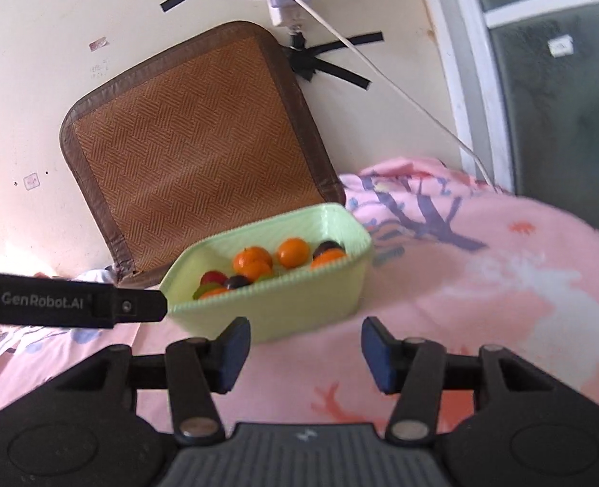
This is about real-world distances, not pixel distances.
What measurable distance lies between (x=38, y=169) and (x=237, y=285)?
460mm

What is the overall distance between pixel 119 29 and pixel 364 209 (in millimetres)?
479

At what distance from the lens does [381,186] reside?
0.520 meters

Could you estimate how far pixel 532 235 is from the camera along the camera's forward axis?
0.932 ft

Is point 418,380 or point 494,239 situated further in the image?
point 494,239

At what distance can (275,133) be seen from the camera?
512 millimetres

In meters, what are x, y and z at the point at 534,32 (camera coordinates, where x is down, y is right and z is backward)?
(-0.266, 0.297, -0.320)

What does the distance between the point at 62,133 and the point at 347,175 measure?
47.1 cm

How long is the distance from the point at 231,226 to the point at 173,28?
0.332m

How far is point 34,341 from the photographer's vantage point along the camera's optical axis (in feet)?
1.196

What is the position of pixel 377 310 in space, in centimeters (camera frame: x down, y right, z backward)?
(5.0, 5.8, -25.8)

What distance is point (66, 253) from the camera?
21.24 inches

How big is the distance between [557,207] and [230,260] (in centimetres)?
46.1

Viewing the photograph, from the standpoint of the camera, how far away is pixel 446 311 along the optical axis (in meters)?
0.233

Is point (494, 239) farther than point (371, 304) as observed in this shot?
Yes

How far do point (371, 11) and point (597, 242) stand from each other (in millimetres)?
487

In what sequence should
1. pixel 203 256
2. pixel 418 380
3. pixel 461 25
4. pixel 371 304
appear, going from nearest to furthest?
pixel 418 380 → pixel 371 304 → pixel 203 256 → pixel 461 25

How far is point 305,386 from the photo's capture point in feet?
0.677

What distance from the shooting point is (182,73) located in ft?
1.536

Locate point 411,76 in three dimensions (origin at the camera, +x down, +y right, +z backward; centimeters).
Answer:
(-28.2, 18.8, -53.8)

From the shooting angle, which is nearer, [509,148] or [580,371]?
[580,371]

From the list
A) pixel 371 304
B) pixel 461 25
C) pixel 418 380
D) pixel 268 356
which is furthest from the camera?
pixel 461 25

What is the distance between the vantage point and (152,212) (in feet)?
1.725
